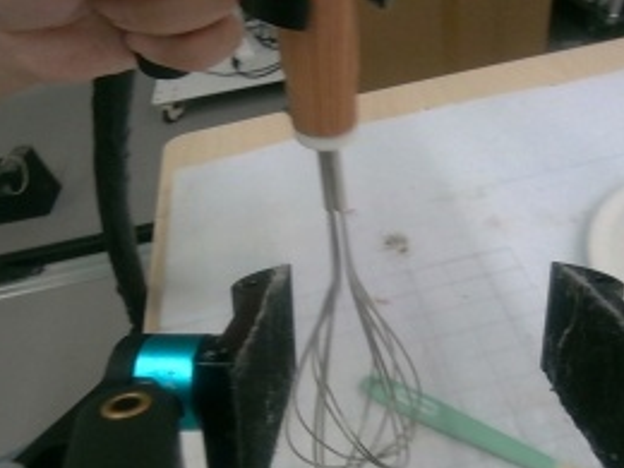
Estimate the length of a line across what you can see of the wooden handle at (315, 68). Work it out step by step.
True span ≈ 1.5 cm
Edges: (284, 71), (358, 65)
Span in the image = √((358 - 284)² + (71 - 65)²) = 74 px
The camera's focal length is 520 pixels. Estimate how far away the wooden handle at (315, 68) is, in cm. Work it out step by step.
Distance from the camera = focal length × true span / span in the image = 520 × 1.5 / 74 = 10.5 cm
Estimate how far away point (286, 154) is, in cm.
47.5
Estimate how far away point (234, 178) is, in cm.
45.8
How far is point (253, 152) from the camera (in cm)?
48.4
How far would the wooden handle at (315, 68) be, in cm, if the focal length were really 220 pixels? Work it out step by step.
Distance from the camera = focal length × true span / span in the image = 220 × 1.5 / 74 = 4.5 cm
